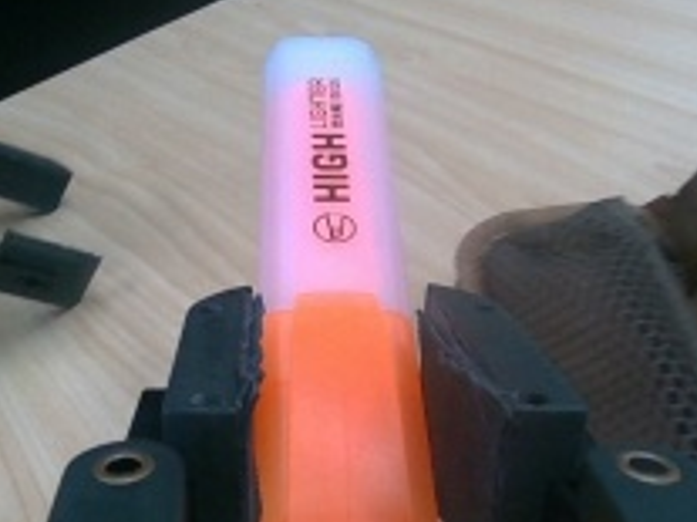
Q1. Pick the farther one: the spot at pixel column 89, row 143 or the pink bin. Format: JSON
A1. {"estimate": null}

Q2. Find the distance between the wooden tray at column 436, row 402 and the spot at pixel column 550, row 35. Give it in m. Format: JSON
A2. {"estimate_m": null}

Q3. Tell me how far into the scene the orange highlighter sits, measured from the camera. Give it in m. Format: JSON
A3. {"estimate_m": 0.103}

